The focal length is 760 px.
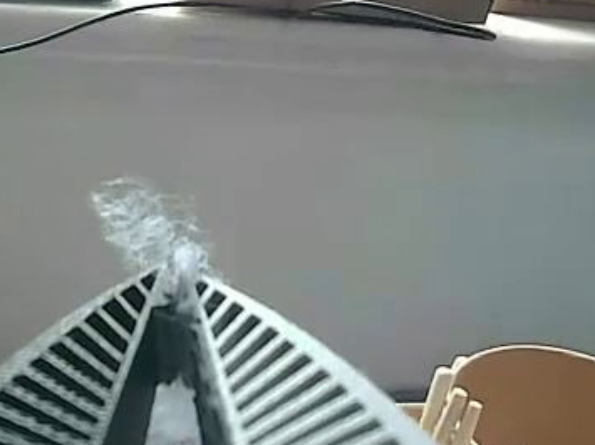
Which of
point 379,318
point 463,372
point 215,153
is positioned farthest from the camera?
point 379,318

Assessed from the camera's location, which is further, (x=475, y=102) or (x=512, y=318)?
(x=512, y=318)

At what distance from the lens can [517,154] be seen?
501 millimetres

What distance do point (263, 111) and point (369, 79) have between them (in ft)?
0.210

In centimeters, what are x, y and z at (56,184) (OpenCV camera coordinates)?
(-14.5, -2.2, 44.3)

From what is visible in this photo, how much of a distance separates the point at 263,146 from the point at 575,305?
0.264 m

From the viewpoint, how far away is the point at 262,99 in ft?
1.438

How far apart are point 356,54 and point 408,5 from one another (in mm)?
38

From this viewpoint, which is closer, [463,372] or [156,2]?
[463,372]

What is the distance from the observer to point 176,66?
0.412 m

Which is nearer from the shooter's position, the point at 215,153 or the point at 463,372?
the point at 463,372

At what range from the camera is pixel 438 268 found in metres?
0.535

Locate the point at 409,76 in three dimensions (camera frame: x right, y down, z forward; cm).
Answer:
(6.5, -8.5, 44.5)

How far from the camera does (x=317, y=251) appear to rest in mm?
509

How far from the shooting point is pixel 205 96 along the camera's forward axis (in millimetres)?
430

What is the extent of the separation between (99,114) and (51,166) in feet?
0.149

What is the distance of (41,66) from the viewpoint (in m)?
0.398

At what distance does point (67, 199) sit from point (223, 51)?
13.5cm

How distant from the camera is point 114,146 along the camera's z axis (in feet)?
1.436

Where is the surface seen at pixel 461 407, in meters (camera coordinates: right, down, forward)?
(0.050, 0.057, 0.250)

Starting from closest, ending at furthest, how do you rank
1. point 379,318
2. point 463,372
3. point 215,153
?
point 463,372 < point 215,153 < point 379,318

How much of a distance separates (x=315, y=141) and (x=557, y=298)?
0.222m

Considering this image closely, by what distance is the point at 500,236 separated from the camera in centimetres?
53.1
